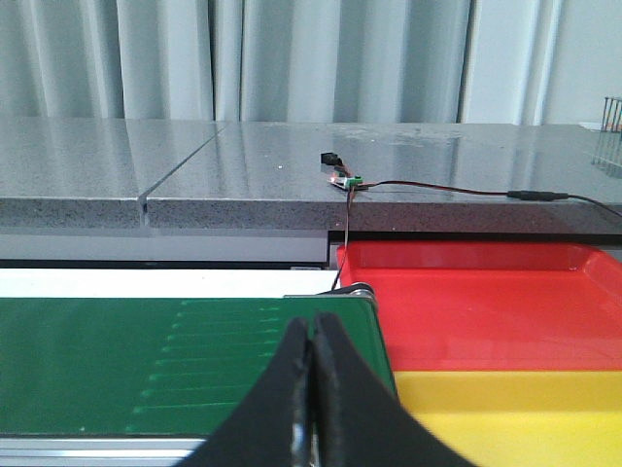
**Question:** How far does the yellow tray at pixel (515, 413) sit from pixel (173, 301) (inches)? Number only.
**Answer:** 11.2

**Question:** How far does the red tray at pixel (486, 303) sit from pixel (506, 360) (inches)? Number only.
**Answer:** 4.1

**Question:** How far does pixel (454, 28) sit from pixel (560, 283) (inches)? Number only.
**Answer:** 30.4

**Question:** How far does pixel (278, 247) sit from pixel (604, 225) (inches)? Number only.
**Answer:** 15.6

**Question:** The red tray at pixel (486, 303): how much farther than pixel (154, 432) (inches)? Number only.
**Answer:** 10.6

